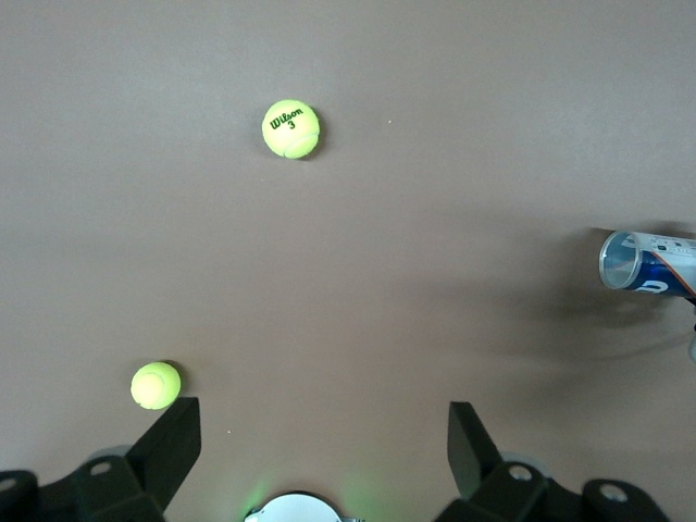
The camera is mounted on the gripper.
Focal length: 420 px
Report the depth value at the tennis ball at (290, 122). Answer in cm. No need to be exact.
49

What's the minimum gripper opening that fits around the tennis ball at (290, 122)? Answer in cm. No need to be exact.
7

